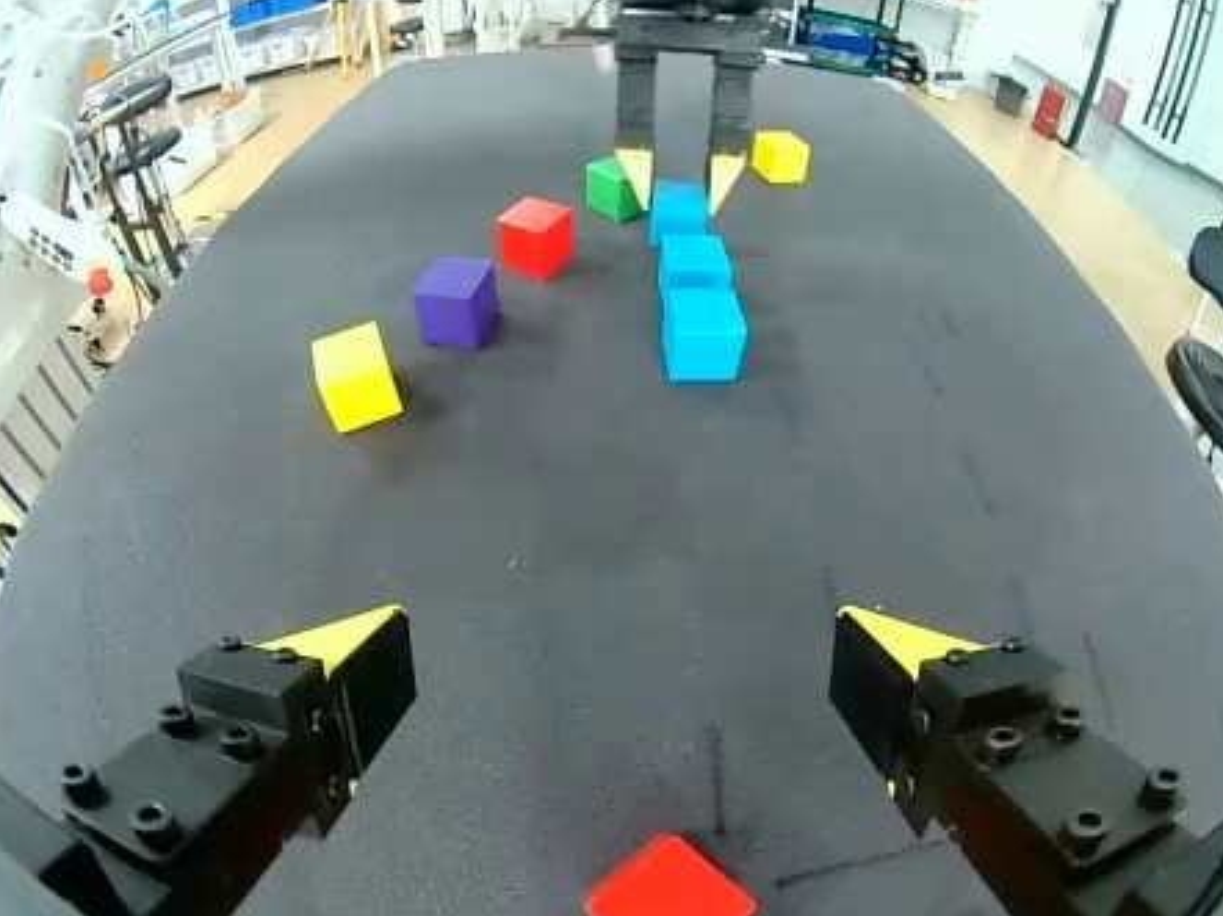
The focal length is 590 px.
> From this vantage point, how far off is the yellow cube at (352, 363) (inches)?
approximately 8.3 inches
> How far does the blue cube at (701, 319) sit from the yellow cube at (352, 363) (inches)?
approximately 5.7 inches
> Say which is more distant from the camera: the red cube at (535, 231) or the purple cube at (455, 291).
the red cube
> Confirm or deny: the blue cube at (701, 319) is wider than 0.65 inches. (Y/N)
Y
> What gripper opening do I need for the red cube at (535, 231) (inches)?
approximately 1.6 inches
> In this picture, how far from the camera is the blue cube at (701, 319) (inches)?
approximately 9.5 inches
